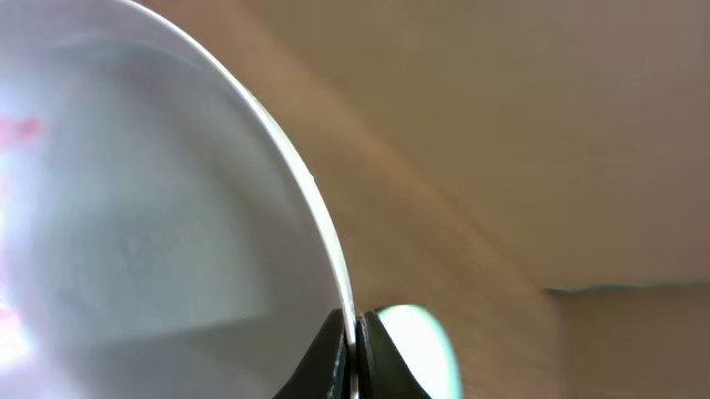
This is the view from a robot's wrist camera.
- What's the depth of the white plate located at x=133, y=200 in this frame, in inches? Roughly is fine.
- Maybe 5 inches.
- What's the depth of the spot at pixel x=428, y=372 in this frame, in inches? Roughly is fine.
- Maybe 16 inches.
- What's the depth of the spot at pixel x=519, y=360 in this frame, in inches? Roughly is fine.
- Maybe 24 inches.
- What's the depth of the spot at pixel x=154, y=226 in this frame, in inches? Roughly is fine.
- Maybe 5 inches.
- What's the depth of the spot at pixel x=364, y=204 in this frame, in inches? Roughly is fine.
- Maybe 17 inches.
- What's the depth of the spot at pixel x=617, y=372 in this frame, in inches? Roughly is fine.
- Maybe 26 inches.
